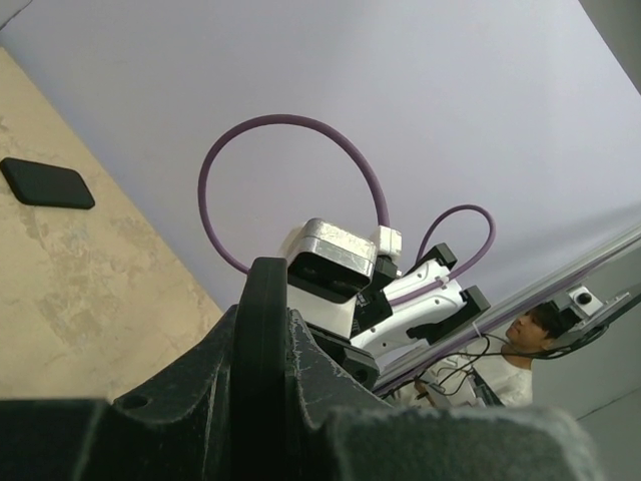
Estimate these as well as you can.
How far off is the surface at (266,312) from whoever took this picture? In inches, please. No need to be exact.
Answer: Around 4 inches
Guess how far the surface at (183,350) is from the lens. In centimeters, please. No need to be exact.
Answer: Around 70 centimeters
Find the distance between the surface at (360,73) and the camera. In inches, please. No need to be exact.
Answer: Around 32 inches
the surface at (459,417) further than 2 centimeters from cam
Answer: Yes
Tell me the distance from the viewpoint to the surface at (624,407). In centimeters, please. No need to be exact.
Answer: Around 286 centimeters
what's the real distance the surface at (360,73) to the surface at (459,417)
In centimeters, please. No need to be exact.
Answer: Around 85 centimeters
